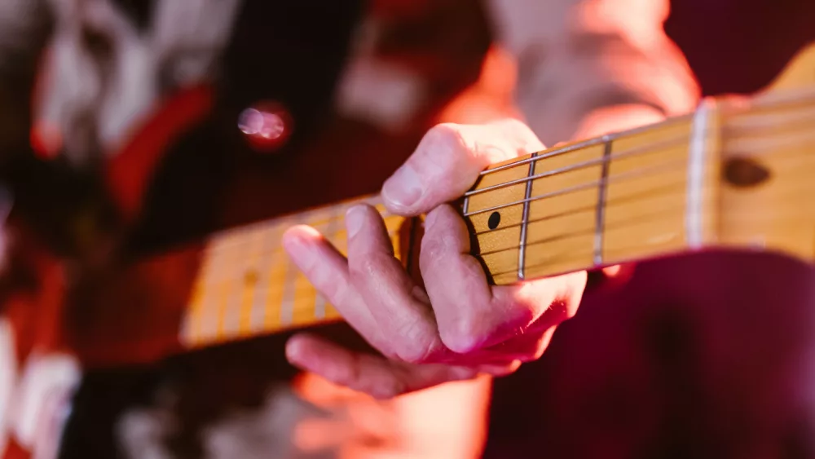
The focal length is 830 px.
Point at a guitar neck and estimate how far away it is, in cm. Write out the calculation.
Location: (499, 217)
Opposite edges: (193, 298), (707, 172)
Apparent size = √((707 - 193)² + (298 - 172)²) = 529 px
Actual size ≈ 20.0 cm
Depth = focal length · actual size / apparent size = 830 · 20.0 / 529 = 31.4 cm
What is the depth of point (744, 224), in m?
0.264
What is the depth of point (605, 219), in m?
0.294
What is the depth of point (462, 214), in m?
0.346
